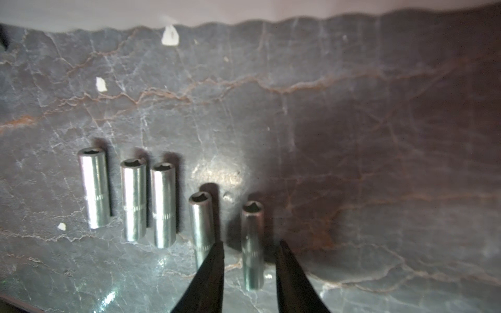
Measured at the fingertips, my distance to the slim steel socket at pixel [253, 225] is 21 mm.
